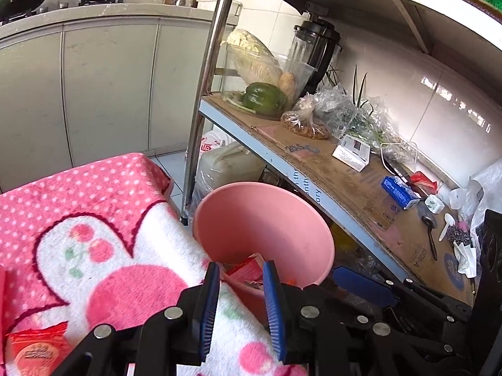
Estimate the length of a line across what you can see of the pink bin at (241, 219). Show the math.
True size ≈ 22.3 cm
Edge pixels: (196, 209), (334, 251)
Apparent size = √((334 − 196)² + (251 − 209)²) = 144 px
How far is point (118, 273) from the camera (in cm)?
21.3
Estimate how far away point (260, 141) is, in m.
0.456
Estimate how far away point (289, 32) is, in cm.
70.4
